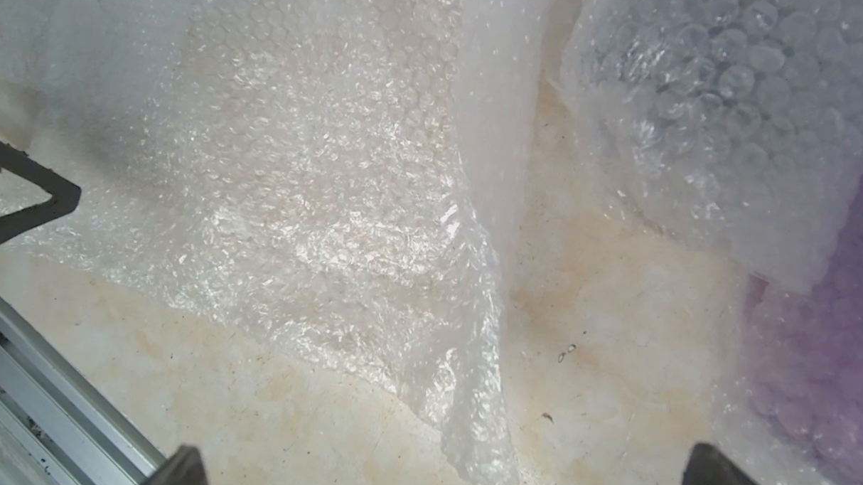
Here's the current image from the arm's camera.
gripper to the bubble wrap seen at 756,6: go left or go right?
Right.
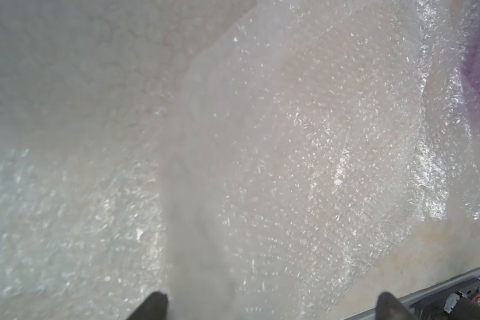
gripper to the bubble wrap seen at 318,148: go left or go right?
Right.
